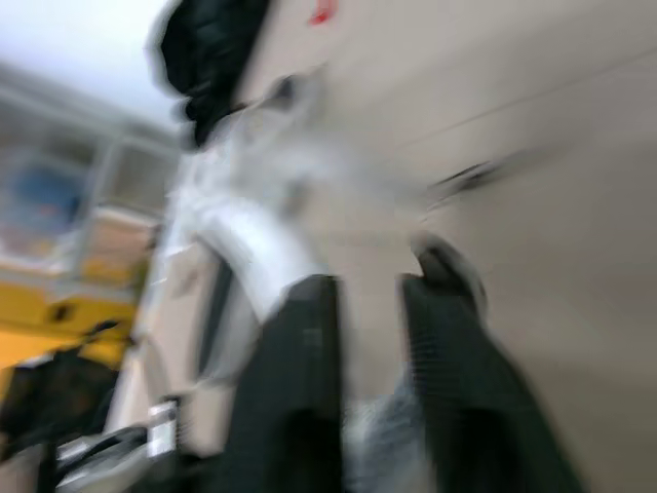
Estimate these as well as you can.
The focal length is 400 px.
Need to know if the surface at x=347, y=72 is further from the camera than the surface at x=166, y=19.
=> No.
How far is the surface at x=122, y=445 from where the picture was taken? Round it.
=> It's 0.23 m away.
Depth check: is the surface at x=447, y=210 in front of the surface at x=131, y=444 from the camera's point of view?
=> Yes.
